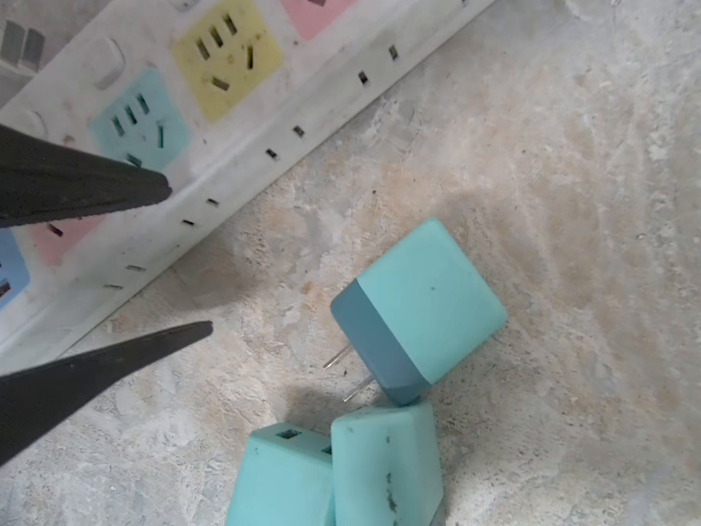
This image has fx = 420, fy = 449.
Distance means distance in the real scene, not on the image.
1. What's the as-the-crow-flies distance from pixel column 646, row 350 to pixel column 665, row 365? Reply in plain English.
Around 0.8 cm.
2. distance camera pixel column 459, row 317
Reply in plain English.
Maybe 13.0 cm.
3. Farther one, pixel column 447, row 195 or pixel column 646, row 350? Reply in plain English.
Pixel column 447, row 195 is the more distant one.
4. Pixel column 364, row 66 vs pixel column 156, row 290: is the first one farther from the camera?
No
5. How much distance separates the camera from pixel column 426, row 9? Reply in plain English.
I'd estimate 14.9 cm.
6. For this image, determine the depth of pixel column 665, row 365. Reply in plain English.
It's roughly 12.8 cm from the lens.
